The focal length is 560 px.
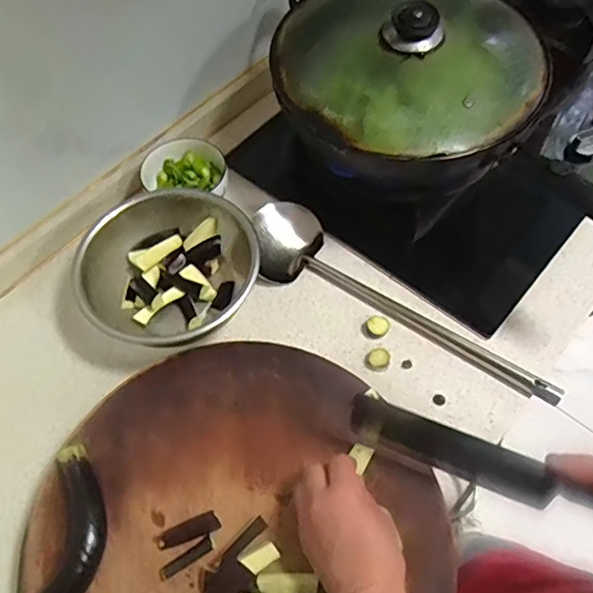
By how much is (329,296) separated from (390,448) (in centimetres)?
21.6

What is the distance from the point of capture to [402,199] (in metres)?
0.69

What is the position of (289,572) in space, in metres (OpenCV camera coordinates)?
(-0.006, 0.245, 0.498)

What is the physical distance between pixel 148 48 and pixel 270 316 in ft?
1.31

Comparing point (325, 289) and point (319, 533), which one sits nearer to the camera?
point (319, 533)

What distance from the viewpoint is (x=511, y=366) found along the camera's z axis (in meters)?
0.62

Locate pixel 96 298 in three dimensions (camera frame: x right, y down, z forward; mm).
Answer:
(-241, 2, 676)

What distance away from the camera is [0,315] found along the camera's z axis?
686 mm

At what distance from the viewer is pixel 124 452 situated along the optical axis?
551mm

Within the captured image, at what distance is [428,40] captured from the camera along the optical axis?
0.62 metres

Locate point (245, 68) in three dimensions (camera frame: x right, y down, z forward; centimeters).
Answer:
(-7.1, -31.7, 78.3)

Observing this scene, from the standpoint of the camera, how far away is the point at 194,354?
0.61 m

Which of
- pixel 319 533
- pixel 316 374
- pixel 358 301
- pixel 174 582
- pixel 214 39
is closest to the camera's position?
pixel 319 533

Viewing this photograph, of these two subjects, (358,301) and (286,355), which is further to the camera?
(358,301)

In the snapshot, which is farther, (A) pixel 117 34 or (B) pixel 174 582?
(A) pixel 117 34

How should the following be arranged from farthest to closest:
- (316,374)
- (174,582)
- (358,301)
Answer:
(358,301), (316,374), (174,582)

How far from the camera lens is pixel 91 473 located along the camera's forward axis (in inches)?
20.78

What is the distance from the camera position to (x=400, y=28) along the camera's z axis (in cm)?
60.5

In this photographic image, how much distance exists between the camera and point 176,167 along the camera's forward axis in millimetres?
741

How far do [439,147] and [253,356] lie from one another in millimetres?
295

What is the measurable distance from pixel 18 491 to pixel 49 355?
15.1 cm

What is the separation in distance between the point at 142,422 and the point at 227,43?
51.5cm

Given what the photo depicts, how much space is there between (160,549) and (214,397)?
0.15m
